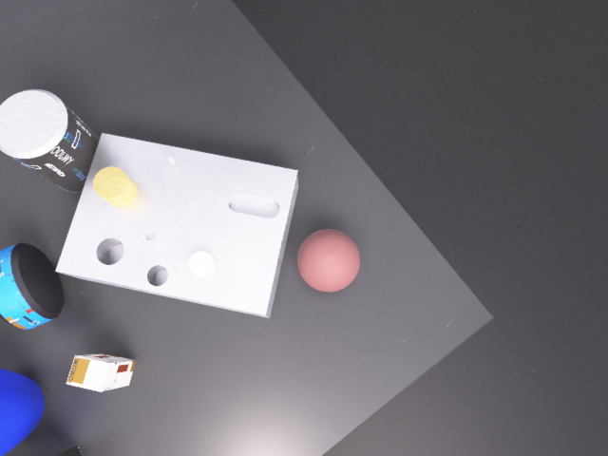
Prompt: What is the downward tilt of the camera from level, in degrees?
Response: 76

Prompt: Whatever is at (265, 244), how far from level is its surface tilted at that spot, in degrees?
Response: 0

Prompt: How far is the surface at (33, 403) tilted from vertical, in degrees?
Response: 12

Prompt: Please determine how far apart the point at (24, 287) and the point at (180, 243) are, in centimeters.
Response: 14.9

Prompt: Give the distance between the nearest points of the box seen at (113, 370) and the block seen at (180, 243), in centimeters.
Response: 7.2

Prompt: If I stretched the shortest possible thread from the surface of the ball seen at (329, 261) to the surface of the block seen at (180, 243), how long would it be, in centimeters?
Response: 1.8

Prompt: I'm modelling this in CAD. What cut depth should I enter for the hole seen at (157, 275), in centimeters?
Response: 2.6

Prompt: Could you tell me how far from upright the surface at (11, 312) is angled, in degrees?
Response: 45

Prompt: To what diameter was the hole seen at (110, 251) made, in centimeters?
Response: 2.8

